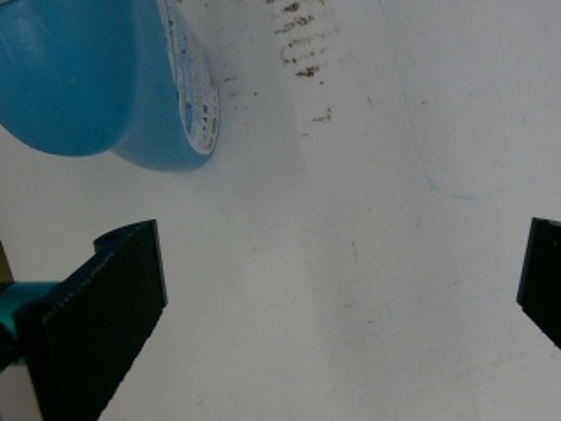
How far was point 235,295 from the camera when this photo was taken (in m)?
0.271

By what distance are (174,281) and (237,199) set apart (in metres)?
0.073

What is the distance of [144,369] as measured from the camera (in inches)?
10.80

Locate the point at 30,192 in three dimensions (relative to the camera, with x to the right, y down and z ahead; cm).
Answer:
(-17.0, -1.3, 26.7)

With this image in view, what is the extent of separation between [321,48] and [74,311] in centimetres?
23.9

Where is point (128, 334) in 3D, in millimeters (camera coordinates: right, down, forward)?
(-33, 27, 84)

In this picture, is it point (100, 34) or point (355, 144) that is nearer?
point (100, 34)

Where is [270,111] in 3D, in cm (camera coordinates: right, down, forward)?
(-0.6, -6.8, 26.1)

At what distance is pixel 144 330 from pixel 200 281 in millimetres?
181

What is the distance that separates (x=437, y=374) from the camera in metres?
0.276

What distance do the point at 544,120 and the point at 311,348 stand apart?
23.4 cm

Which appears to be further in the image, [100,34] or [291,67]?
[291,67]

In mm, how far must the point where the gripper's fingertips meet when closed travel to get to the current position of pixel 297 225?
156

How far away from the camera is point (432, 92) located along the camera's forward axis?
26.0 cm

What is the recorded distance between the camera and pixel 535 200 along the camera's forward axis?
267 millimetres

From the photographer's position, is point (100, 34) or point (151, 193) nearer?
point (100, 34)

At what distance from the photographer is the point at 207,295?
27.1 centimetres

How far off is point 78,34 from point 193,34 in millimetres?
172

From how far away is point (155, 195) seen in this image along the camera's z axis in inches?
10.47

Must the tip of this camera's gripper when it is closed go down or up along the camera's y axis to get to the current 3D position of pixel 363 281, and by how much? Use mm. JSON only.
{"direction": "down", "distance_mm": 42}

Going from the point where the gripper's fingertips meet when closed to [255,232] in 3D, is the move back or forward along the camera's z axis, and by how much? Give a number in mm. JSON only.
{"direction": "forward", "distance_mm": 156}

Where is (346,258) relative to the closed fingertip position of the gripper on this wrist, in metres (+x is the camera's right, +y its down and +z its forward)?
(0.033, 0.026, 0.158)

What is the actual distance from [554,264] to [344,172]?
0.187m

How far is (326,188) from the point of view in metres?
0.266

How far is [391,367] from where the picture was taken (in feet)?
0.904
